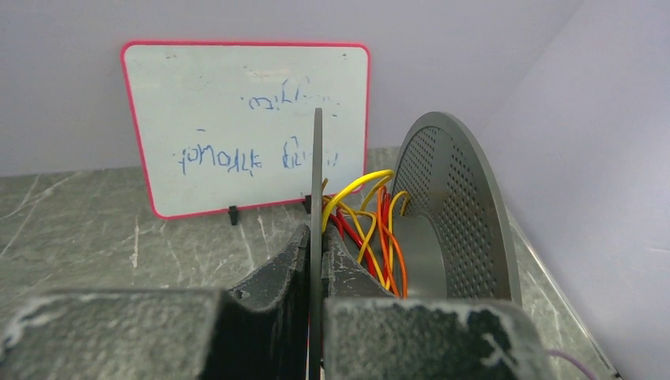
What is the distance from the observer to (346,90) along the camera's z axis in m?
0.66

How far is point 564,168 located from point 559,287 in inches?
10.81

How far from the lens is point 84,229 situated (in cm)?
59.7

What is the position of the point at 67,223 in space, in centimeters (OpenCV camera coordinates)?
(-47.0, 5.5, 59.4)

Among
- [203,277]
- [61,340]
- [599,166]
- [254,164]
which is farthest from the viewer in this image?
[599,166]

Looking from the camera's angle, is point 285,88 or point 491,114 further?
point 491,114

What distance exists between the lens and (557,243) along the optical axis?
80.3 centimetres

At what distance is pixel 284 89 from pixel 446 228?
0.51 metres

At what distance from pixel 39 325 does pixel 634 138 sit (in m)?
0.85

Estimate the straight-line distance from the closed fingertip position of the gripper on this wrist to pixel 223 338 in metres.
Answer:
0.11

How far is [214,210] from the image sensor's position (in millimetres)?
650

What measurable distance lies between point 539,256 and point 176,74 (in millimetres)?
859

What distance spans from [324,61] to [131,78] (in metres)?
0.32

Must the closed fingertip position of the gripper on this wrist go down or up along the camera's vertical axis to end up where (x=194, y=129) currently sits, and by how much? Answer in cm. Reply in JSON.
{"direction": "up", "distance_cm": 12.5}

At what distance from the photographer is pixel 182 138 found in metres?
0.58

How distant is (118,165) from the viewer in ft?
2.25

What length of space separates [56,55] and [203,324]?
25.63 inches

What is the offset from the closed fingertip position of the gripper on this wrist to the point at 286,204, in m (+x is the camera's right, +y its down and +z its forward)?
(-0.095, 0.009, 0.574)

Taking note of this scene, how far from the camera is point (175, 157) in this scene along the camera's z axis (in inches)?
23.23

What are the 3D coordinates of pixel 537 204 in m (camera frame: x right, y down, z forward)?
(0.504, 0.031, 0.839)

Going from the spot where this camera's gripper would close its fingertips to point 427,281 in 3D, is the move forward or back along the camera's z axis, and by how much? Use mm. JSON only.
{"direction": "forward", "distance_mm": 20}

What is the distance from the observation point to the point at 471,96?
0.84m

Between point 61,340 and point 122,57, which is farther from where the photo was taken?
point 122,57

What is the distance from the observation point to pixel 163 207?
2.011ft

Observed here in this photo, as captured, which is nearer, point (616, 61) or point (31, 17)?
point (31, 17)

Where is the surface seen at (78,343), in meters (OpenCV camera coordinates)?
(-0.024, 0.014, 0.031)

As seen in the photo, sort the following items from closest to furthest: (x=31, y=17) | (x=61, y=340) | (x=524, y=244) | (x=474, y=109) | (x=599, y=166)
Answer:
(x=61, y=340), (x=31, y=17), (x=599, y=166), (x=524, y=244), (x=474, y=109)
